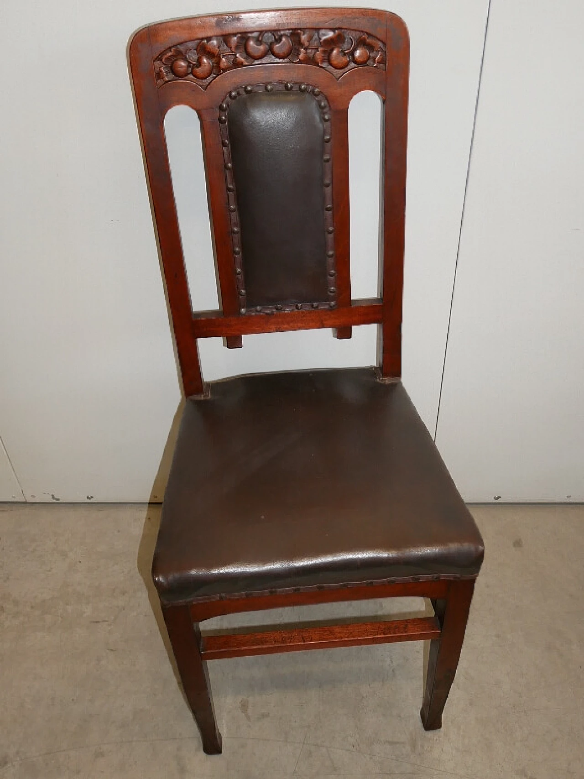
Input: Compute the norm of the vector from the wooden chair at <293, 434> to the carved fruit motif at <269, 51>. (in centimeters) No need to be exact. Say it as you would aloud.
Output: fifty-five centimetres
Input: Is the wooden chair at <293, 434> or the spot at pixel <469, 310> the nearer one?
Output: the wooden chair at <293, 434>
Input: The vertical back slat at <164, 212> is how far from the camera in centimeters? No need to be exact. Say it as you would aloud.
Output: one hundred twenty-five centimetres
Input: Tell me the distance from the camera to the carved fruit motif at <269, 51>. (in centimeters) No need to be exact. Say it as you would aloud.
Output: one hundred eighteen centimetres
